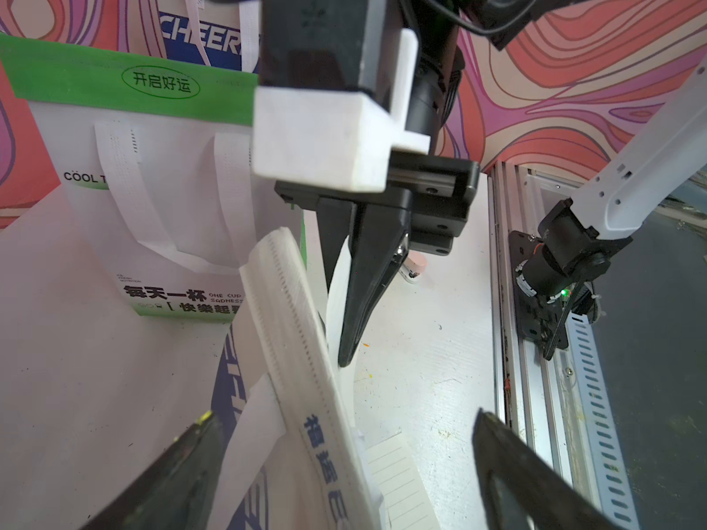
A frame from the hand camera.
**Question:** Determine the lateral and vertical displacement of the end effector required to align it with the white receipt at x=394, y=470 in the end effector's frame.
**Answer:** right by 0.053 m; down by 0.245 m

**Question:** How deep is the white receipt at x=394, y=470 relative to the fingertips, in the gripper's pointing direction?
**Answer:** roughly 0.127 m

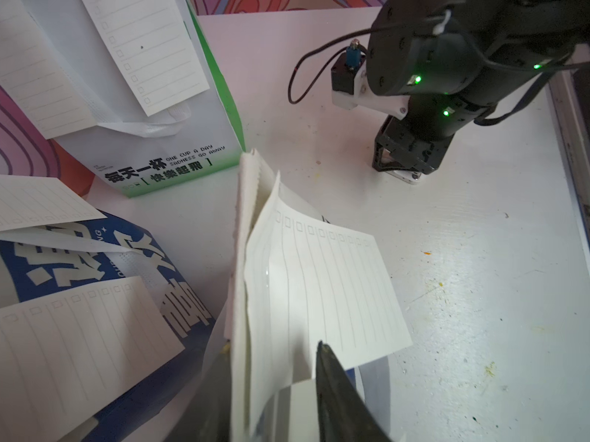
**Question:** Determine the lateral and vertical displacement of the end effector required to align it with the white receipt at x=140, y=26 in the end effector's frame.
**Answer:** left by 0.117 m; up by 0.130 m

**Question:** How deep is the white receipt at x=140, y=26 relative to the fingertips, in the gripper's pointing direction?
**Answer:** roughly 0.203 m

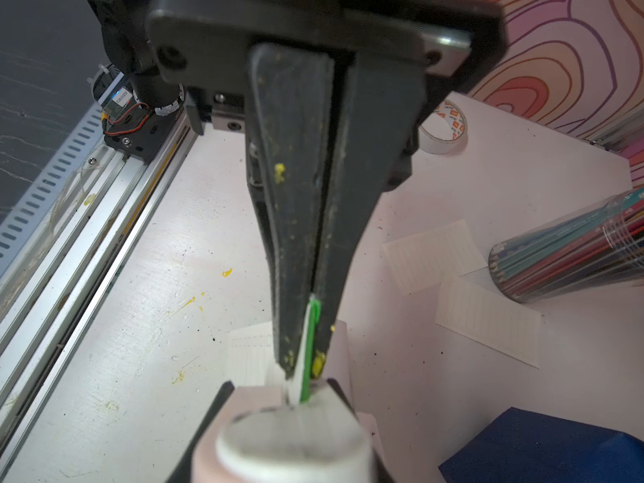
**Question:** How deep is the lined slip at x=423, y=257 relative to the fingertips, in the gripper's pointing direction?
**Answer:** roughly 0.270 m

